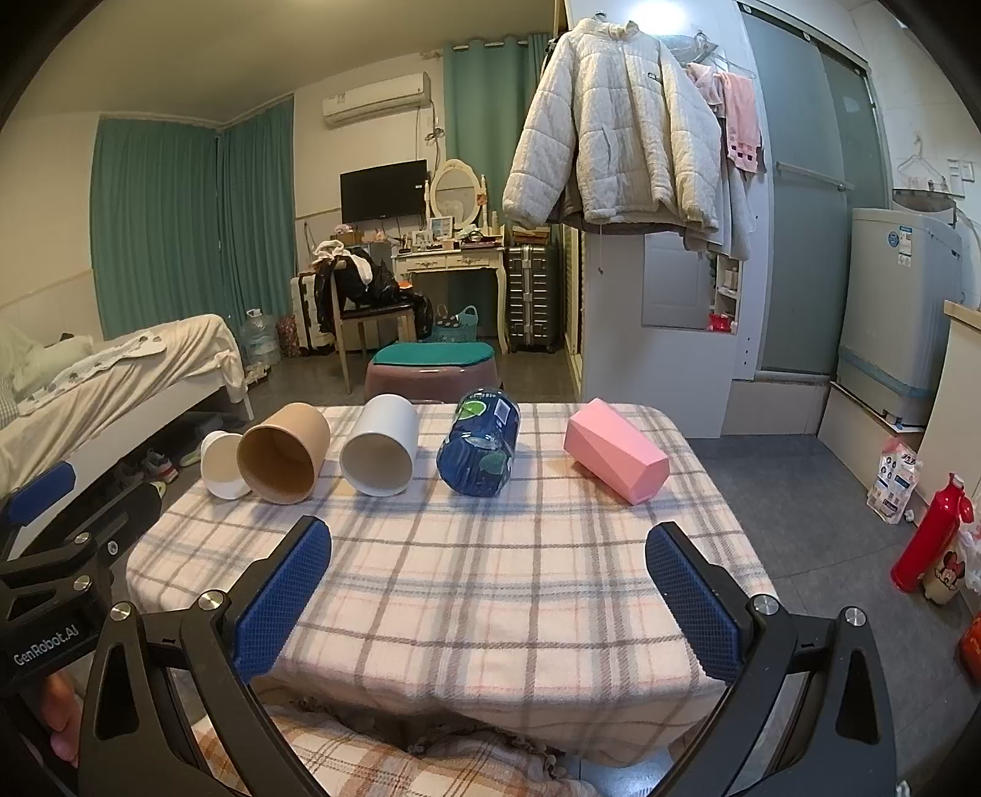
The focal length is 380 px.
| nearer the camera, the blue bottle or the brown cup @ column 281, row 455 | blue bottle |
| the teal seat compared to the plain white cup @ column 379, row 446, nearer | plain white cup |
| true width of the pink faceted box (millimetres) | 57 |
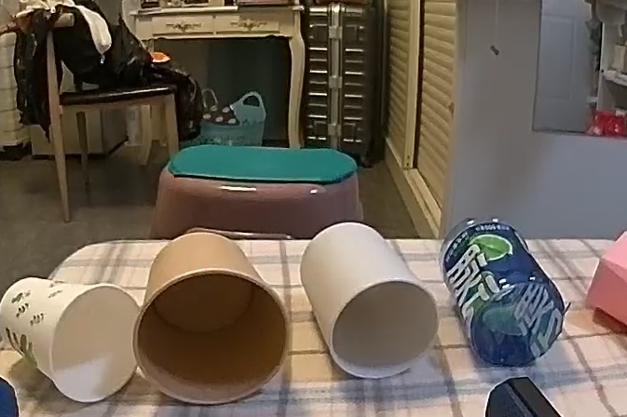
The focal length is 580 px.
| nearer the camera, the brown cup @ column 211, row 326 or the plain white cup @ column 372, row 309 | plain white cup |
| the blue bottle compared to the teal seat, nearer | blue bottle |
